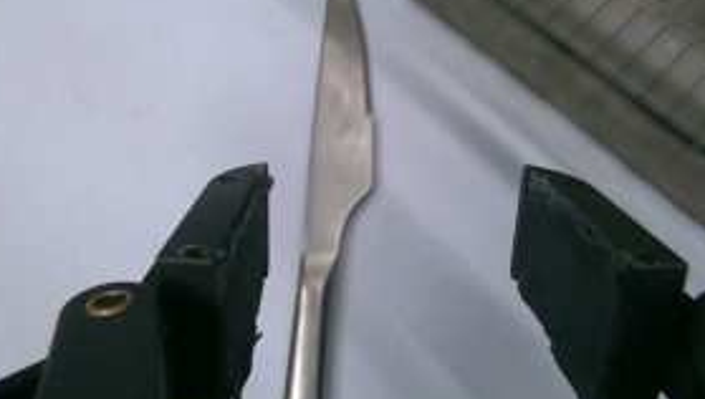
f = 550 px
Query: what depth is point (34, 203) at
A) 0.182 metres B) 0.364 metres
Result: A)
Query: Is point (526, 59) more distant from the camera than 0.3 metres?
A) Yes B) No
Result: B)
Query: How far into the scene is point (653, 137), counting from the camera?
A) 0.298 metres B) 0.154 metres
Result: B)
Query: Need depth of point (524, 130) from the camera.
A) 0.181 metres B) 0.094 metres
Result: A)
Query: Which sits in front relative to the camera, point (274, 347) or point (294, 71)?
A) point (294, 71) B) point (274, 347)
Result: B)
